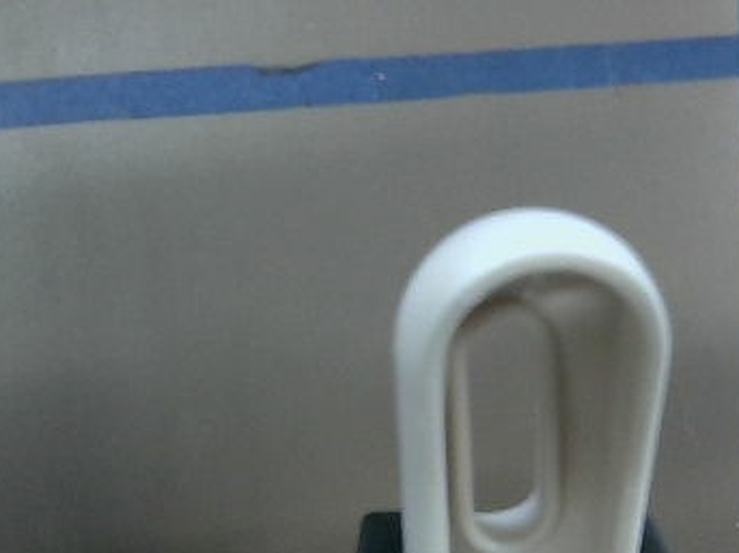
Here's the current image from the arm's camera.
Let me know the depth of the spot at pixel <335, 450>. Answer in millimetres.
226 mm
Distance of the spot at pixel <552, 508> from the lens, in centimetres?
14.1 cm
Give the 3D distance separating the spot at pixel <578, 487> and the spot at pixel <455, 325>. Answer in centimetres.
3.5 cm
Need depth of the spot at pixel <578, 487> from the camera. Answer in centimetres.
13.8 cm
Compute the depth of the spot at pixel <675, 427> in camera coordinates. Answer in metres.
0.230 m
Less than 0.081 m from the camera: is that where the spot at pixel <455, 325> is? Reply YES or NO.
NO
